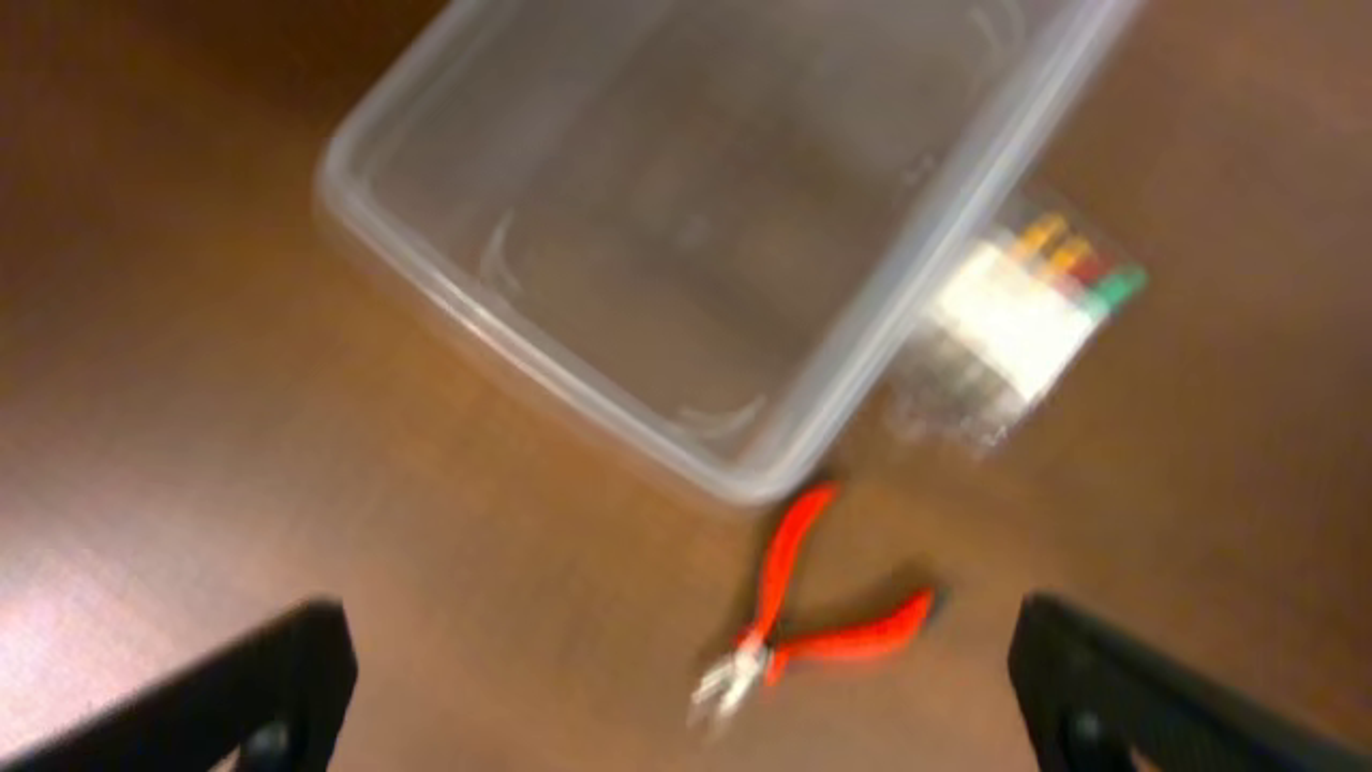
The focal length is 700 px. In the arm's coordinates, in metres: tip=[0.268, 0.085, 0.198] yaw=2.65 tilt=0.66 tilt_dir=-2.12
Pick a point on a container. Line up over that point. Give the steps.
Container: pixel (678, 185)
Where the gripper would land: (663, 563)
Error right in the image ~ 0.004 m
Error up in the image ~ 0.178 m
Image right, in the arm's axes = (cos(yaw), sin(yaw)) = (cos(2.65), sin(2.65)) = (-0.882, 0.472)
Image up, in the arm's axes = (-sin(yaw), cos(yaw)) = (-0.472, -0.882)
Move = error right * image right + error up * image up = 0.004 * (-0.882, 0.472) + 0.178 * (-0.472, -0.882) = (-0.088, -0.155) m
Target = tip + move = (0.268, 0.085) + (-0.088, -0.155) = (0.180, -0.070) m
Distance to move = sqrt((-0.088)**2 + (-0.155)**2) = 0.178 m
Already lined up (within 0.02 m)? 0.178 >= 0.02, so no
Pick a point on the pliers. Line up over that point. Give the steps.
Pliers: pixel (759, 657)
Where the gripper would land: (663, 563)
Error right in the image ~ 0.041 m
Error up in the image ~ -0.038 m
Image right, in the arm's axes = (cos(yaw), sin(yaw)) = (cos(2.65), sin(2.65)) = (-0.882, 0.472)
Image up, in the arm's axes = (-sin(yaw), cos(yaw)) = (-0.472, -0.882)
Move = error right * image right + error up * image up = 0.041 * (-0.882, 0.472) + (-0.038) * (-0.472, -0.882) = (-0.018, 0.053) m
Target = tip + move = (0.268, 0.085) + (-0.018, 0.053) = (0.250, 0.138) m
Distance to move = sqrt((-0.018)**2 + 0.053**2) = 0.056 m
Already lined up (within 0.02 m)? 0.056 >= 0.02, so no
